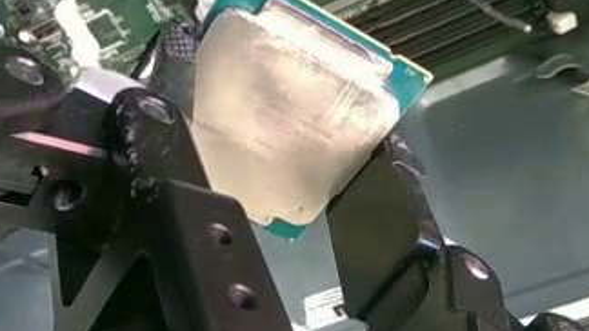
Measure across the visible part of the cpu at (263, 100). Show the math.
Real size ≈ 4.1 cm
Edges: (195, 60), (366, 160)
Size in pixels = sqrt((366 - 195)^2 + (160 - 60)^2) = 198 px
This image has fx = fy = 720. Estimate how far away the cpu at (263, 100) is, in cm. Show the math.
Distance = focal length * real size / size in pixels = 720 * 4.1 / 198 = 14.9 cm
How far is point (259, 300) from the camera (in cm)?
8.0
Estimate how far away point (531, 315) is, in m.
0.211
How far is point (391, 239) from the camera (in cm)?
13.3
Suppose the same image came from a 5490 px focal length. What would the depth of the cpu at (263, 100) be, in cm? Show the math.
Distance = focal length * real size / size in pixels = 5490 * 4.1 / 198 = 113.7 cm
